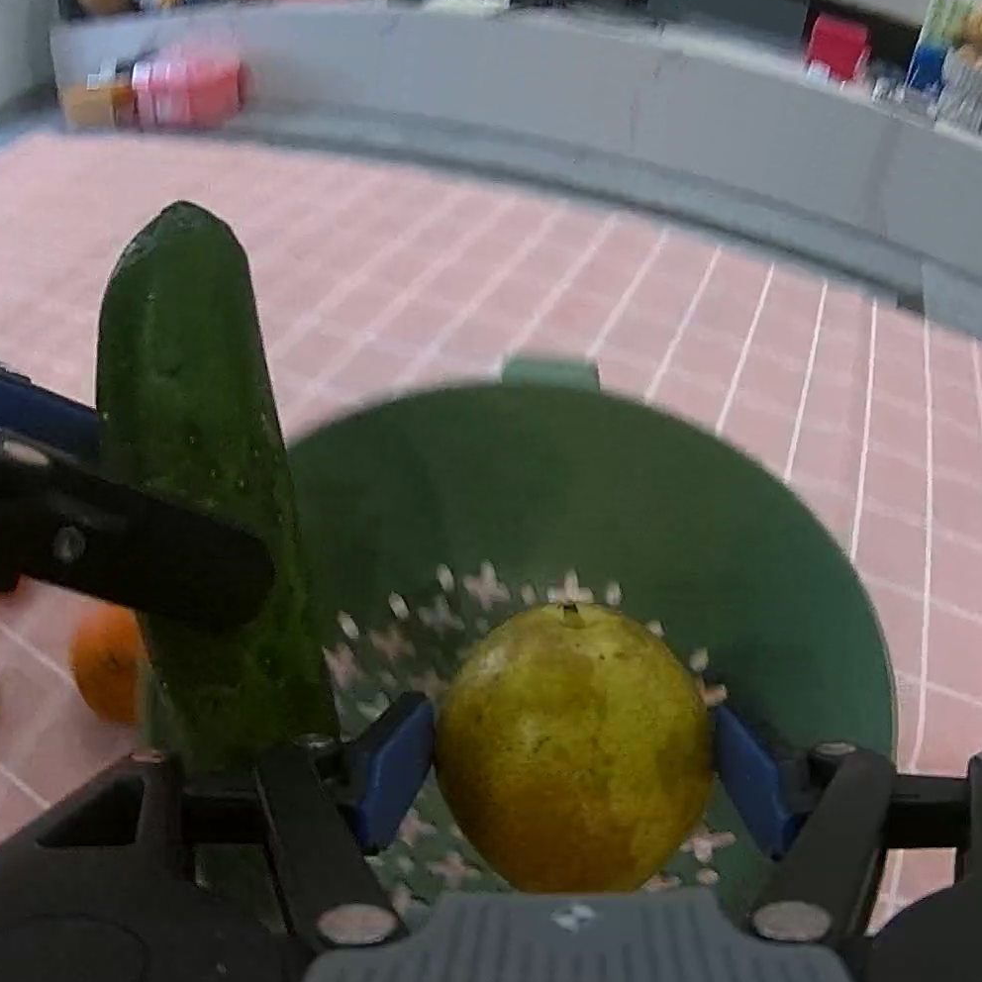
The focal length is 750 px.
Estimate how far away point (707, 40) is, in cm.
138.0
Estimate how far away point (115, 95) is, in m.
1.524
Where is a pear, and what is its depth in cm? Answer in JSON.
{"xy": [574, 748], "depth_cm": 12.4}
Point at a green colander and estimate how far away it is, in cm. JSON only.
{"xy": [747, 511], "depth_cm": 22.7}
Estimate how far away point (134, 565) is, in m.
0.092
